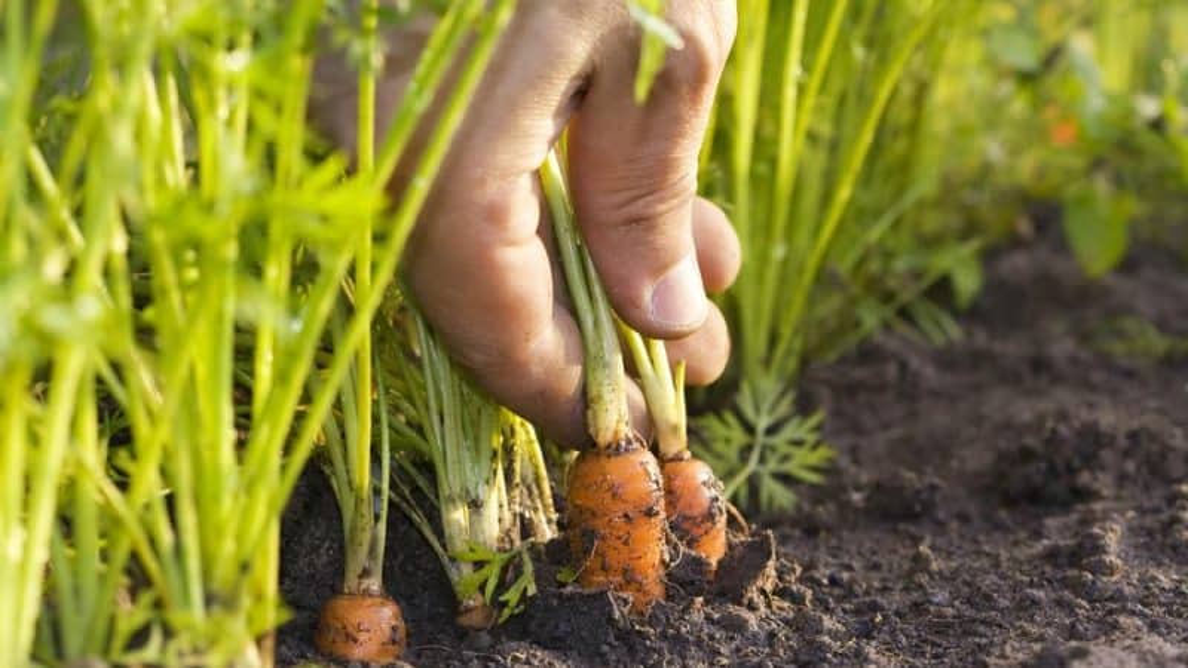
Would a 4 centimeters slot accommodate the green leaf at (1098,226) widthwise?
yes
